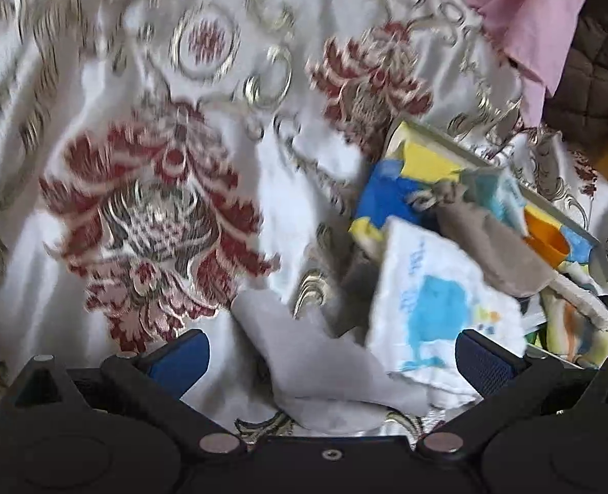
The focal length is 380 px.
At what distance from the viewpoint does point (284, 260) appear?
10.52 inches

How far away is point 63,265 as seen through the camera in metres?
0.18

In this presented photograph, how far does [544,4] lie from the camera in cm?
47.8

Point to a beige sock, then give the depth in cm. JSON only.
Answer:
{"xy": [491, 251], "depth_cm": 27.8}

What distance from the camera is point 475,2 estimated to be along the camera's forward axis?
2.194 feet

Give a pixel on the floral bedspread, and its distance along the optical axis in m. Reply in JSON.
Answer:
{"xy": [149, 119], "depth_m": 0.239}

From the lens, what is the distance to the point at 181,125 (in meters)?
0.26

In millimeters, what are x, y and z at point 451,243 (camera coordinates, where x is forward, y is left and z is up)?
(260, -106, 2)

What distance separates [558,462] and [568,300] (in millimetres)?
342

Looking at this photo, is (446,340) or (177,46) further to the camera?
(177,46)

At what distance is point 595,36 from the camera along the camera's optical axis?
0.50 metres

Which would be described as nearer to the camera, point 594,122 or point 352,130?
point 352,130

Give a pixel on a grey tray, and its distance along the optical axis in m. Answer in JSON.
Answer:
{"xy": [553, 205], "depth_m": 0.437}

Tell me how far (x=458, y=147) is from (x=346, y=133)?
0.15 meters

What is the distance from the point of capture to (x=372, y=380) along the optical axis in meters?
0.20

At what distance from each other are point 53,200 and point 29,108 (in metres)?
0.06

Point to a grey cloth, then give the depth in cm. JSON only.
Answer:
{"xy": [328, 369], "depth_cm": 18.6}

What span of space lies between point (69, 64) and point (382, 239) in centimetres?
25.1

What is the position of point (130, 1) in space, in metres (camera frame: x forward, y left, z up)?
(0.285, 0.172, 0.233)

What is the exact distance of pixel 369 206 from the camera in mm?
291

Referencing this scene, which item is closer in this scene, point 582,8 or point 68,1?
point 68,1
